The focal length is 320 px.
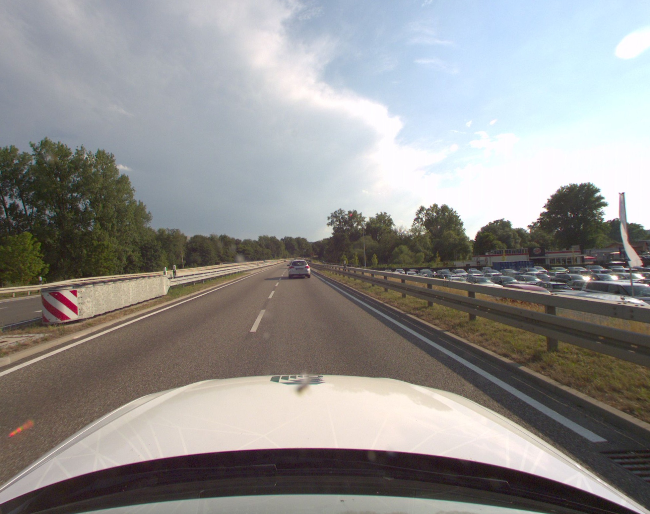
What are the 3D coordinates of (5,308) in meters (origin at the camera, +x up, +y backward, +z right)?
(-2.45, -14.05, -15.42)

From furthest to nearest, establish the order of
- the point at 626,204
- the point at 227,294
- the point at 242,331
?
the point at 626,204, the point at 227,294, the point at 242,331

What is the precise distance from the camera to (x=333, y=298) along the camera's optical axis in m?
13.5

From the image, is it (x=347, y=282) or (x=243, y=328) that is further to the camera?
(x=347, y=282)

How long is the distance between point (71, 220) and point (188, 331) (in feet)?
279

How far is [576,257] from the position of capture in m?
84.7

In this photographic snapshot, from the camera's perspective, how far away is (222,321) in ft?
26.2

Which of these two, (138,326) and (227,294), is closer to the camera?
(138,326)

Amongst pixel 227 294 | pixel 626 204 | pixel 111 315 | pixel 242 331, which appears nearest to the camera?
pixel 242 331

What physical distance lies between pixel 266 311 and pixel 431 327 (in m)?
4.80

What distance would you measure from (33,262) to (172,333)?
4610cm

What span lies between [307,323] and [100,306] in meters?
5.50

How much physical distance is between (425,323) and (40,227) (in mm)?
93533

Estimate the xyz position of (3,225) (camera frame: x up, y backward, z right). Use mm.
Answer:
(7211, -67906, -75375)

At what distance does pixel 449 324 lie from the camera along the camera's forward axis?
7.10m

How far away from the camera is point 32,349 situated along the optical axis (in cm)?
491

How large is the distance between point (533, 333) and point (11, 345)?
8345 millimetres

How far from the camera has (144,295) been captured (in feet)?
35.7

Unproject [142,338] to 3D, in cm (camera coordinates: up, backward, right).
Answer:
(-163, -618, -371)

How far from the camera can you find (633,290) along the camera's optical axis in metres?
22.4

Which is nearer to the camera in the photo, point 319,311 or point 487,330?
point 487,330

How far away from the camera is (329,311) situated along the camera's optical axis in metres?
9.88

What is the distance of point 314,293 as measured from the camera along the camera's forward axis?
15198 mm
